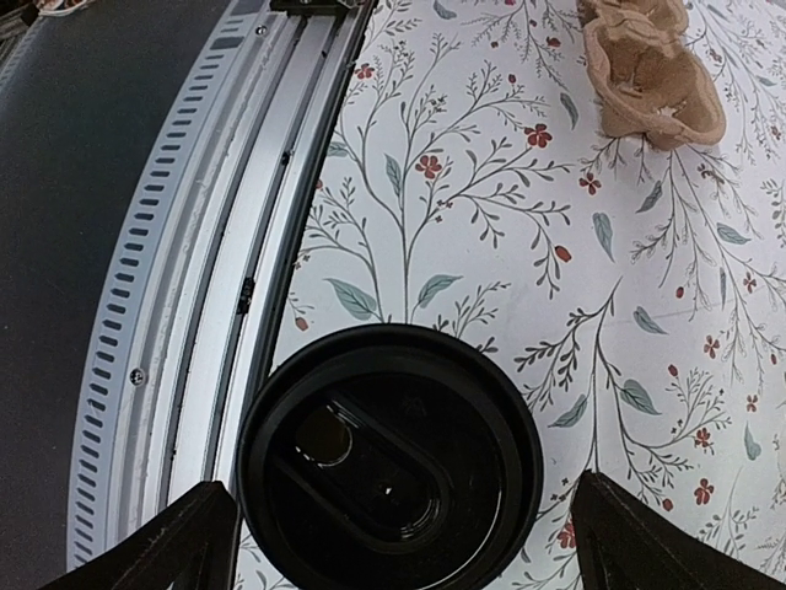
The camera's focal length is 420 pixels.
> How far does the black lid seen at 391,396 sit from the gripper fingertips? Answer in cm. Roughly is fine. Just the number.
3
